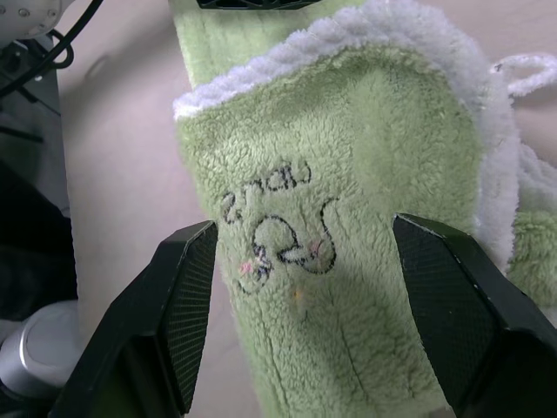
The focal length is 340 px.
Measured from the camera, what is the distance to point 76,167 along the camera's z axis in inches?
9.43

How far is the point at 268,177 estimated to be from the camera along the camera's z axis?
0.413ft

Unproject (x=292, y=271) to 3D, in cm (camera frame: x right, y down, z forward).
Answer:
(0.6, 2.1, 11.5)

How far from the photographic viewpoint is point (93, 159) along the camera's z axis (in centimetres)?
23.5

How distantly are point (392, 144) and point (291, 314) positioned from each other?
0.205 feet

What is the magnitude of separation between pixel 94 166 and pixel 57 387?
20.9 cm

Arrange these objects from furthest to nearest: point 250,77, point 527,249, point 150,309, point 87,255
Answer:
1. point 87,255
2. point 250,77
3. point 527,249
4. point 150,309

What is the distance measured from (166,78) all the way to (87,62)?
0.11 m

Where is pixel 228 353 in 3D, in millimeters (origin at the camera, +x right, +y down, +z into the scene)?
(-17, 54, 128)

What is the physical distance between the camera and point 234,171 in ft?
0.43

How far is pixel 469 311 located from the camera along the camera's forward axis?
0.213 ft

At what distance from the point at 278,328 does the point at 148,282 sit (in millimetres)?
57

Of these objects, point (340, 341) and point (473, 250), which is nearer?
point (473, 250)

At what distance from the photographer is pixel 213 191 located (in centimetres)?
13.4

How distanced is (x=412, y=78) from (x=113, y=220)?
0.18 meters

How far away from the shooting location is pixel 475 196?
3.38 inches

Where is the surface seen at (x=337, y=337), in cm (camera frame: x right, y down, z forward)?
(1.9, 3.9, 10.4)

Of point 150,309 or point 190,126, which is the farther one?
point 190,126

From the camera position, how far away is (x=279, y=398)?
106 mm

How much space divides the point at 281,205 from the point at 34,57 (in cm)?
25.4

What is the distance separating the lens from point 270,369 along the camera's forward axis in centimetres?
11.0

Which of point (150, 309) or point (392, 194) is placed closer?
point (150, 309)

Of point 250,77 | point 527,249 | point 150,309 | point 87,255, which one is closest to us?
point 150,309
